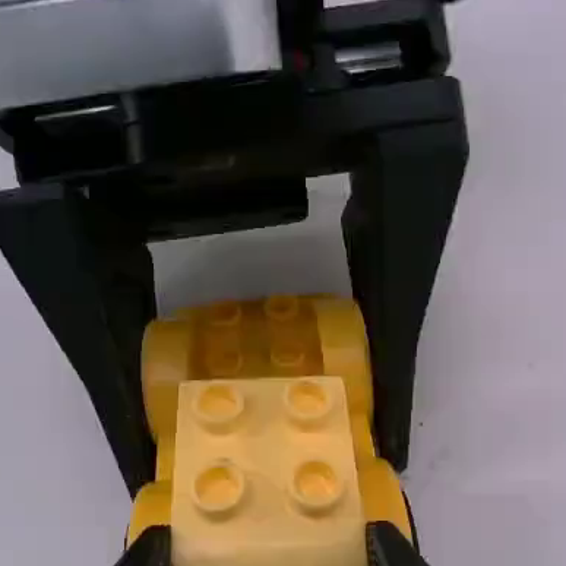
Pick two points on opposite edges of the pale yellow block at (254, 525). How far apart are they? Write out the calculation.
Physical size ~ 3.1 cm
Endpoints: (173, 527), (363, 523)
Size in pixels = sqrt((363 - 173)**2 + (527 - 523)**2) = 190 px
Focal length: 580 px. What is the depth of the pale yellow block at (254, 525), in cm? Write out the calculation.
Depth = focal length * physical size / size in pixels = 580 * 3.1 / 190 = 9.5 cm
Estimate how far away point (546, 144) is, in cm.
22.7
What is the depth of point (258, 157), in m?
0.119
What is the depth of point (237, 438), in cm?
10.5
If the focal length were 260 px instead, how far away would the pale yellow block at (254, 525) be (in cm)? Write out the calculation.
Depth = focal length * physical size / size in pixels = 260 * 3.1 / 190 = 4.2 cm
